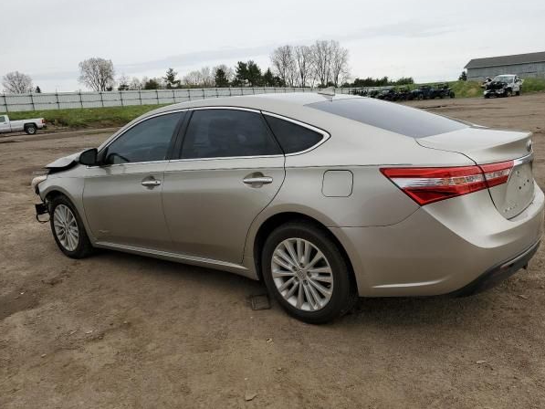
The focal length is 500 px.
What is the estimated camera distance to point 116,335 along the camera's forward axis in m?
3.62

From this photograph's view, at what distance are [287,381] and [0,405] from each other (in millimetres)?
1660

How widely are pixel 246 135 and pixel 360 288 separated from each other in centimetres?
144

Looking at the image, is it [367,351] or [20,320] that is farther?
[20,320]

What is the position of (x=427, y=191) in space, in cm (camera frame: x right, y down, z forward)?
(90, -8, 287)

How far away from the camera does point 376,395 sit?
2696 mm

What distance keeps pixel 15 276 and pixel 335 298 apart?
353 cm

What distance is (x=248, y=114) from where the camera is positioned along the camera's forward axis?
12.6 ft

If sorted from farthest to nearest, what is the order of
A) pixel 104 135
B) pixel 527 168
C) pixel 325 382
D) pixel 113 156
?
pixel 104 135 → pixel 113 156 → pixel 527 168 → pixel 325 382

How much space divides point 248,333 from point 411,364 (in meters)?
1.13

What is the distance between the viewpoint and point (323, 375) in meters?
2.92

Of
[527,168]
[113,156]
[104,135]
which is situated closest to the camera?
[527,168]

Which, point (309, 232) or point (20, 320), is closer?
point (309, 232)

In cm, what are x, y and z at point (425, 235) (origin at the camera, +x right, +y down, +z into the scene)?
(90, 18, 290)

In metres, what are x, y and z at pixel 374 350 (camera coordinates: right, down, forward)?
(0.65, 0.93, 3.16)

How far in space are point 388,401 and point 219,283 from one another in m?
2.17

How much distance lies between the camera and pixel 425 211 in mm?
2880

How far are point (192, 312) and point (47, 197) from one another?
109 inches

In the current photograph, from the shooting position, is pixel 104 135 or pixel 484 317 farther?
pixel 104 135

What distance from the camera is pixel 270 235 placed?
3.58 m

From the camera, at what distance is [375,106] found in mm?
3951

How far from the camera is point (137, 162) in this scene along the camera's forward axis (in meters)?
4.55

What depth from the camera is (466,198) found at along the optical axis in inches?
113
